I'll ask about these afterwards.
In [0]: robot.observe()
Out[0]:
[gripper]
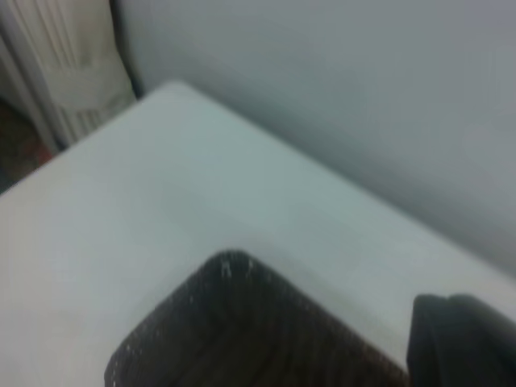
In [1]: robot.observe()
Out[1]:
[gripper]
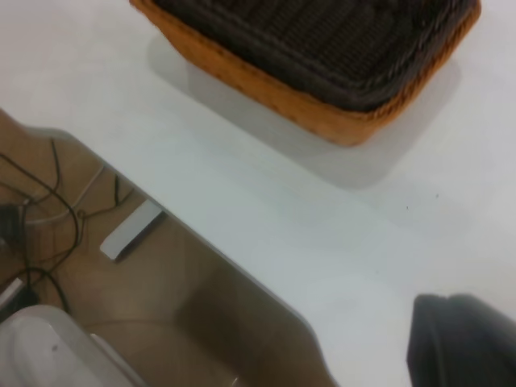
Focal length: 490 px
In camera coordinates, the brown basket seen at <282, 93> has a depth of 43.2cm.
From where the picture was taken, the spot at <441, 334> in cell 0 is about 9.5cm away.
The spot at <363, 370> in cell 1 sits 40.1cm from the camera.
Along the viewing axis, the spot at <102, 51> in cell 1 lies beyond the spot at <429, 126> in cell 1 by 7.5cm.
